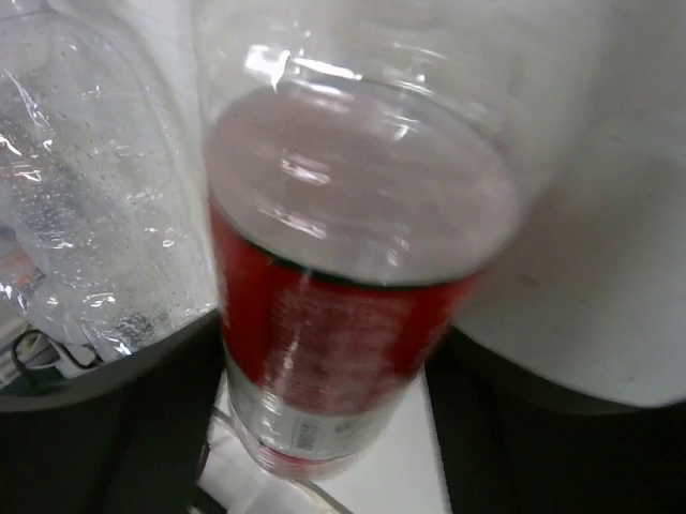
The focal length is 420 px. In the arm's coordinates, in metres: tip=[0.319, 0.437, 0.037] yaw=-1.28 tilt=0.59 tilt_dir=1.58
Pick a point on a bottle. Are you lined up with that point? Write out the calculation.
Bottle: at (93, 206)
Spot straight below the gripper: (353, 279)
Offset right in the picture: about -0.156 m
Offset up in the picture: about -0.015 m (measured parallel to the ground, though from here the point appears above the landing spot)
Picture right, in the arm's axes = (cos(yaw), sin(yaw)) = (cos(-1.28), sin(-1.28)) = (0.287, -0.958)
Picture up, in the arm's axes = (-sin(yaw), cos(yaw)) = (0.958, 0.287)
Move = offset right * picture right + offset up * picture up = -0.156 * (0.287, -0.958) + (-0.015) * (0.958, 0.287) = (-0.059, 0.145) m
Target = tip + move = (0.319, 0.437) + (-0.059, 0.145) = (0.260, 0.582) m
Distance to move = sqrt((-0.059)^2 + 0.145^2) = 0.157 m
Lined up (within 0.02 m)? 0.157 >= 0.02, so no
